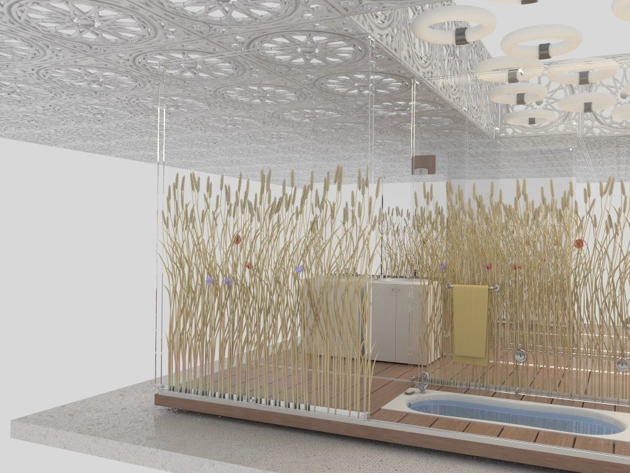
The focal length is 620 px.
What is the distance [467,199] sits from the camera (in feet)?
16.7

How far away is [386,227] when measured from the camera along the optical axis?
670 cm

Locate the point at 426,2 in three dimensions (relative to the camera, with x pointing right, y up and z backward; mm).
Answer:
(740, 1546, -4080)

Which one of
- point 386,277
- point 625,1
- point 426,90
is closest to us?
point 625,1

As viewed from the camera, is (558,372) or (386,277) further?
(386,277)

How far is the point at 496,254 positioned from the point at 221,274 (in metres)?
2.20

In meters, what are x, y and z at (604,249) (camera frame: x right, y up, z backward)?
(2.19, -0.10, -4.62)

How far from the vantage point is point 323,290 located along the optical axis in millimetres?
4284

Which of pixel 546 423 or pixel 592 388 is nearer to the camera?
pixel 546 423

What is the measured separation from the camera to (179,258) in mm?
4841

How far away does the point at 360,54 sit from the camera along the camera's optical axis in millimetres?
4178

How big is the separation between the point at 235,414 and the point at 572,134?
3335mm

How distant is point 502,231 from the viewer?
4.96m

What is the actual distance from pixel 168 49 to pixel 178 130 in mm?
843

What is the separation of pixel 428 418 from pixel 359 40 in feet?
8.59

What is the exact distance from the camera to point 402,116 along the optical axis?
665 centimetres

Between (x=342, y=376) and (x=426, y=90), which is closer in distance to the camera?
(x=342, y=376)

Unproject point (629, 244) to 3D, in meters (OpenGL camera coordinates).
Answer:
(2.34, -0.06, -4.54)

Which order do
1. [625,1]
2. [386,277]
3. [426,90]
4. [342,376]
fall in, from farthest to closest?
[386,277] → [426,90] → [625,1] → [342,376]

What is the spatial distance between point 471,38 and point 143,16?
2.79m

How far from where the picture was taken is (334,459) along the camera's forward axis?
3.88 m

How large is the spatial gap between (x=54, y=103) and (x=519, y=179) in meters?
5.48

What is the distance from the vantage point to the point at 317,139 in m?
4.31
